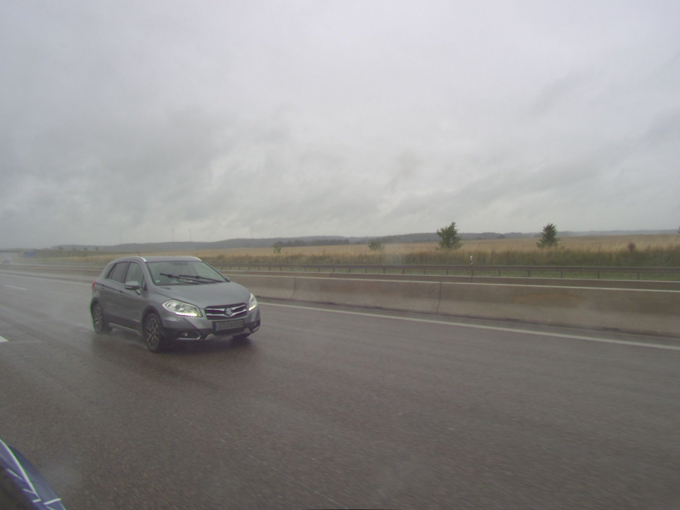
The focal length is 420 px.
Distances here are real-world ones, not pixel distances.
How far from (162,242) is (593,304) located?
9.06 meters

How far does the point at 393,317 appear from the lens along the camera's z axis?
1051 cm

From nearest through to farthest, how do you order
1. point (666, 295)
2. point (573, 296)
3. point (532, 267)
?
point (666, 295) < point (573, 296) < point (532, 267)

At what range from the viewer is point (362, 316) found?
37.2 feet

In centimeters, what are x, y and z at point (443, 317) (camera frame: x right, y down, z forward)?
(265, 155, 1074)

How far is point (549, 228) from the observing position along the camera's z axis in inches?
1373

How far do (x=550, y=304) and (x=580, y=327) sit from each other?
765mm

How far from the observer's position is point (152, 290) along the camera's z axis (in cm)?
916

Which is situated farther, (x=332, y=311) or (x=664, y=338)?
(x=332, y=311)

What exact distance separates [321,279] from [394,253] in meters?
25.7

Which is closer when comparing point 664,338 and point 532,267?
point 664,338

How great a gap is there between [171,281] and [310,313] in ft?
12.6

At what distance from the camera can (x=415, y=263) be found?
36.6m

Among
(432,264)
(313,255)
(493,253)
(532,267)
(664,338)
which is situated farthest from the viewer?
(313,255)

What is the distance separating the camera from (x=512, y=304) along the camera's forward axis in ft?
32.2

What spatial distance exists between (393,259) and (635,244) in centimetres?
1857

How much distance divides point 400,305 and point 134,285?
22.0 feet

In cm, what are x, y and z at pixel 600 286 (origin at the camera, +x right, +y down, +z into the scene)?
(648, 76, 1030)

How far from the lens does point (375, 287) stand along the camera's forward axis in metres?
12.7

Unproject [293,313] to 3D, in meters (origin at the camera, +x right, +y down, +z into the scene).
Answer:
(-1.25, 1.52, 11.48)

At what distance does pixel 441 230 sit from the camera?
4191 cm

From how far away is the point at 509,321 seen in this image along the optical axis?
380 inches
